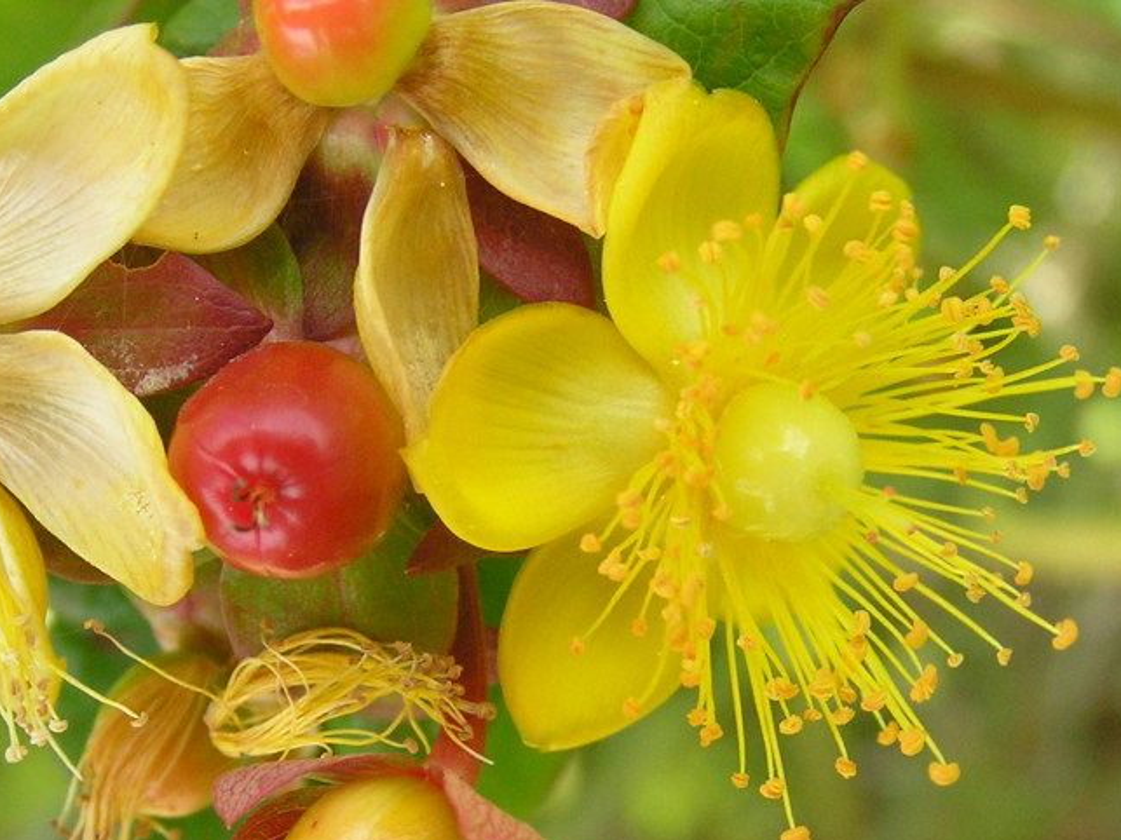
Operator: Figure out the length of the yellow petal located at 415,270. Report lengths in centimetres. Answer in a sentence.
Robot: The longest measurement of the yellow petal located at 415,270 is around 1.2 cm.
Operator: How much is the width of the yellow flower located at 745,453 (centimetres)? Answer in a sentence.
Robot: Edge to edge, the yellow flower located at 745,453 spans 2.7 cm.
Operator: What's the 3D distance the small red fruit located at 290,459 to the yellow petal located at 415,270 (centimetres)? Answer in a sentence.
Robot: Measured point to point, the small red fruit located at 290,459 and the yellow petal located at 415,270 are 1.0 cm apart.
